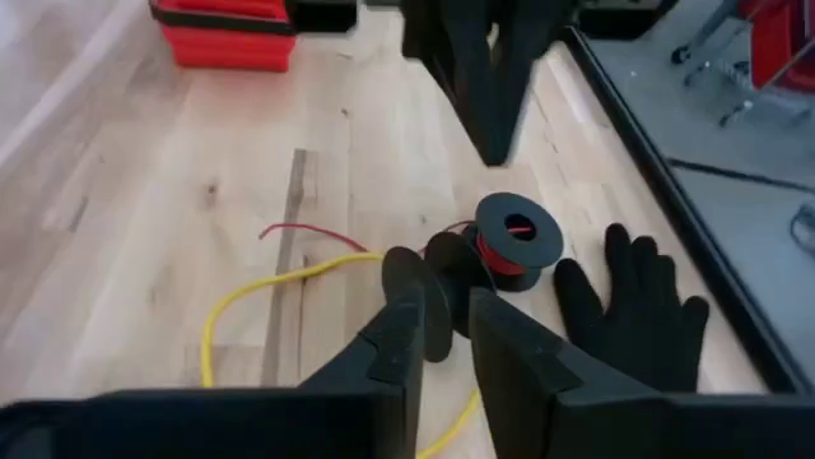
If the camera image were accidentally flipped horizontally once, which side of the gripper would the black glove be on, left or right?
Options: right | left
left
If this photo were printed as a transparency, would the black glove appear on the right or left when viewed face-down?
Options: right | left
left
